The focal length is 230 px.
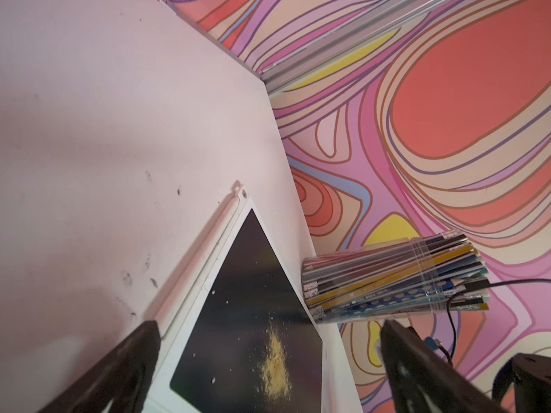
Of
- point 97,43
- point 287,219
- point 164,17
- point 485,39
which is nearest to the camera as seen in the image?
point 97,43

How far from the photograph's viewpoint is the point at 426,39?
1.212ft

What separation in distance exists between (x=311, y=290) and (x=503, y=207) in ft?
1.06

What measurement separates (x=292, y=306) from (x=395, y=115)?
1.110 ft

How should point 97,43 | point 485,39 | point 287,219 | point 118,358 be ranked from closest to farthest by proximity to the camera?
point 118,358 → point 97,43 → point 287,219 → point 485,39

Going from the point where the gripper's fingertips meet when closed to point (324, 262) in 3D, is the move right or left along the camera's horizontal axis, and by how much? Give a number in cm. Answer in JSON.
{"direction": "right", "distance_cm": 6.9}

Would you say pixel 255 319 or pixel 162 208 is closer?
pixel 162 208

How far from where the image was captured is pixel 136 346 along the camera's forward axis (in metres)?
0.08

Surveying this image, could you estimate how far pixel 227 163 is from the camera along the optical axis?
8.18 inches

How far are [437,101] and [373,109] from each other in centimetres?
9.2

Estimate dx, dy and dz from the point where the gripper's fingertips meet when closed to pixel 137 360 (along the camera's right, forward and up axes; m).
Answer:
(-0.046, -0.014, -0.003)

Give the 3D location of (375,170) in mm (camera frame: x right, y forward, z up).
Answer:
(177, 418, 61)

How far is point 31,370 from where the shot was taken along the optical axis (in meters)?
0.07

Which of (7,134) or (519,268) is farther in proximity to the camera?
(519,268)

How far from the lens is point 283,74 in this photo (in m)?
0.43

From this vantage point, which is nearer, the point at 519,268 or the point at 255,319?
the point at 255,319

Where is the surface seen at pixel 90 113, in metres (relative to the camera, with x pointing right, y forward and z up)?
(-0.088, 0.105, 0.041)

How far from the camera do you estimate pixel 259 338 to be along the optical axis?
180 millimetres

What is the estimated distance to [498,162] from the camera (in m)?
0.36

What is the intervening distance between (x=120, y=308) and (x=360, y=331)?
0.48 meters

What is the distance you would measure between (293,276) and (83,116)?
0.787 feet

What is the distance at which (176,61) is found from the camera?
177mm

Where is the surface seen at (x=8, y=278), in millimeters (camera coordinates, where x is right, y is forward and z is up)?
(-84, 69, -21)

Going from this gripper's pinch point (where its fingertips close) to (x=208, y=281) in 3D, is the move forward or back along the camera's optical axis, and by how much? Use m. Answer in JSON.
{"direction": "forward", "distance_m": 0.049}

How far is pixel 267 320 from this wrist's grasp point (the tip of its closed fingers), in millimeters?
111

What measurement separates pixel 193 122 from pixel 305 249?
0.792ft

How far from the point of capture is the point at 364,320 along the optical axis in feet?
0.97
